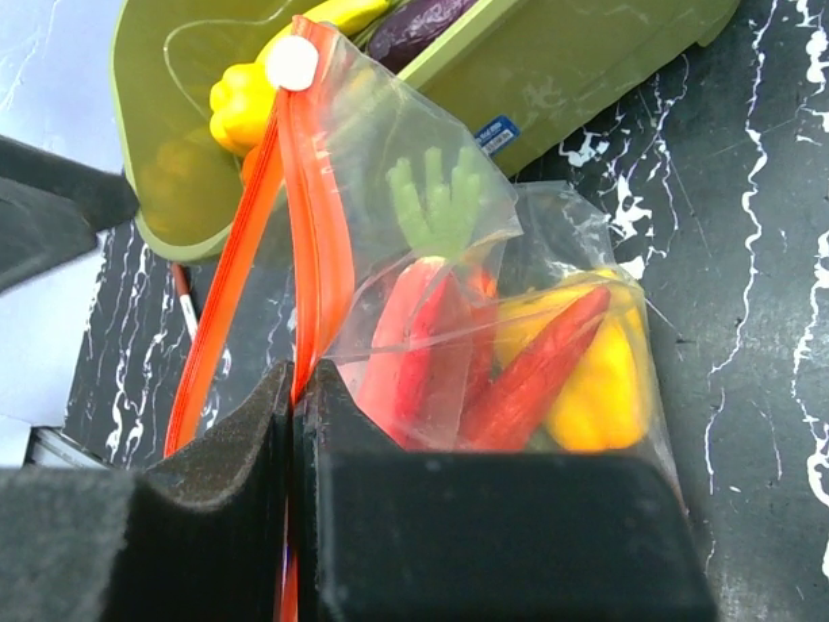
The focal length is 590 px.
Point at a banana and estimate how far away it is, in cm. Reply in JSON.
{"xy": [352, 10], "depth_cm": 45.7}
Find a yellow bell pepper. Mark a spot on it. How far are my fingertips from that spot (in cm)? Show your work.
Where the fingertips would meet: at (298, 371), depth ≈ 14.9 cm
Yellow bell pepper: at (240, 93), depth ≈ 42.1 cm
Forward = object depth - fingertip depth = 42.1 - 14.9 = 27.2 cm
Right of the fingertips ≈ -5.7 cm
Down from the fingertips ≈ -16.8 cm
Distance = sqrt(forward^2 + right^2 + down^2) = sqrt(27.2^2 + (-5.7)^2 + (-16.8)^2) = 32.5 cm
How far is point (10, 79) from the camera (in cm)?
67.3
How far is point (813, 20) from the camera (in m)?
0.303
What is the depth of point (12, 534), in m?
0.031
